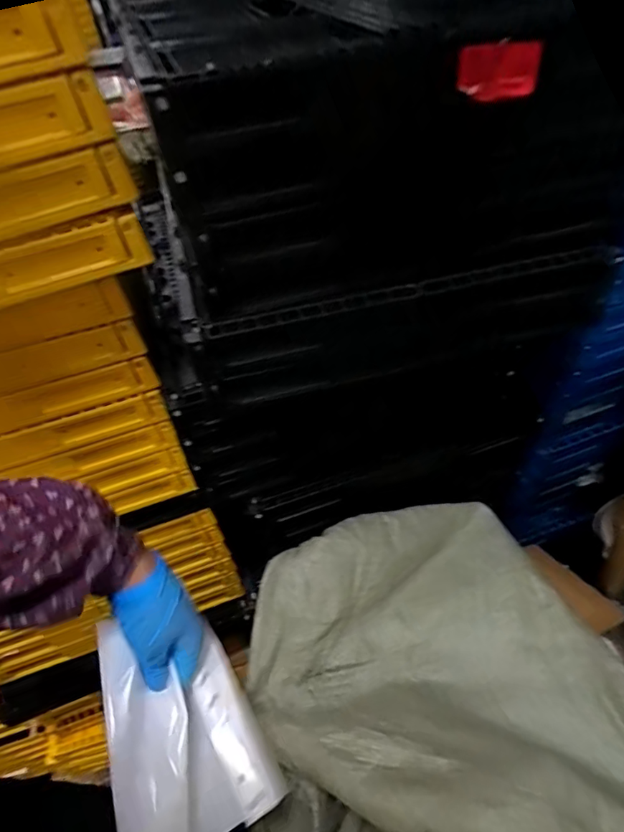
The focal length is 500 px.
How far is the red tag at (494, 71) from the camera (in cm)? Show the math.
Endpoints: (457, 71), (539, 71)
Physical size: about 5.8 cm
Apparent size = 539 - 457 = 82 px
Depth = focal length * physical size / apparent size = 500 * 5.8 / 82 = 35.4 cm
